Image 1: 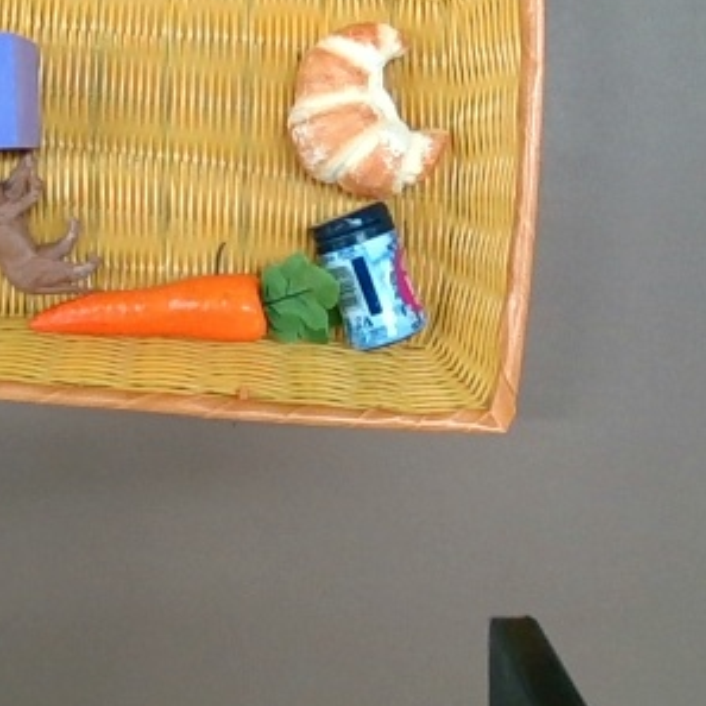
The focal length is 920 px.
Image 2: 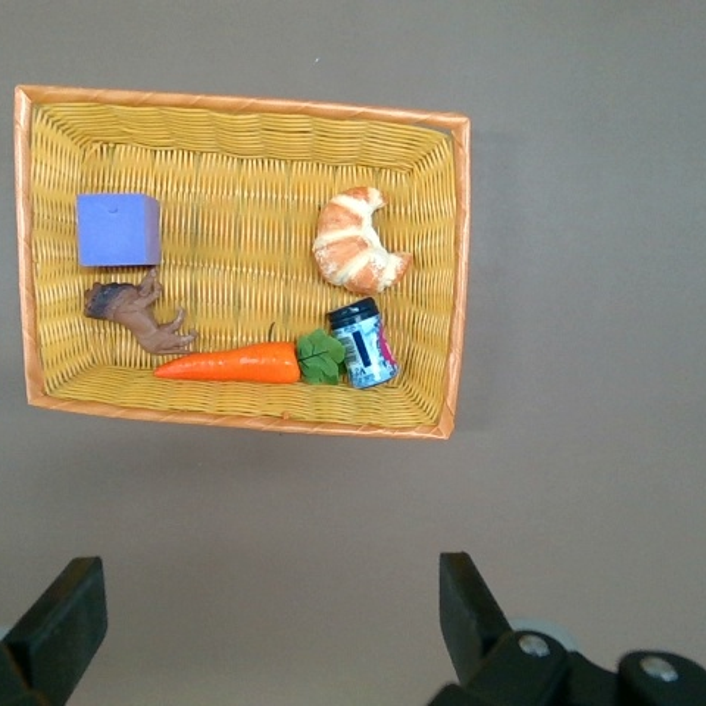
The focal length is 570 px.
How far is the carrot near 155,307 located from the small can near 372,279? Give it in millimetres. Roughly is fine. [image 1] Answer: about 130 mm
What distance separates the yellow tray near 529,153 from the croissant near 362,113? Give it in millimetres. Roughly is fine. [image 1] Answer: about 94 mm
